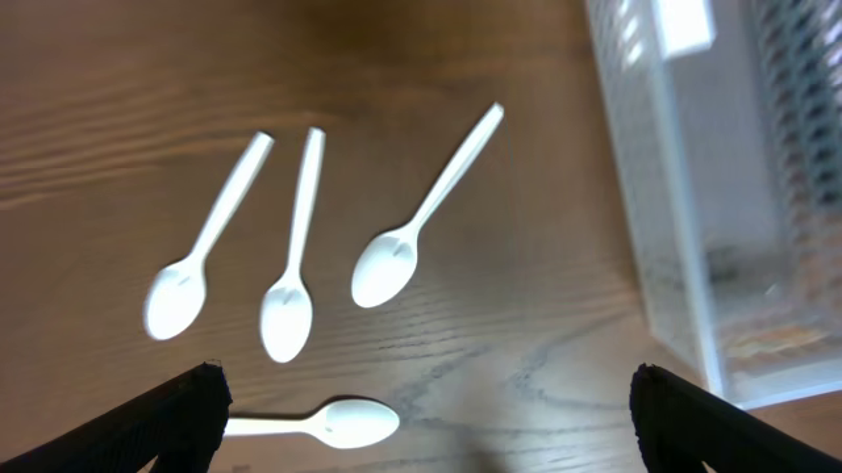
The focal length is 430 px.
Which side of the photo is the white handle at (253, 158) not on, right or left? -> right
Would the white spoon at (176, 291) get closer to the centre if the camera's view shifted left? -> yes
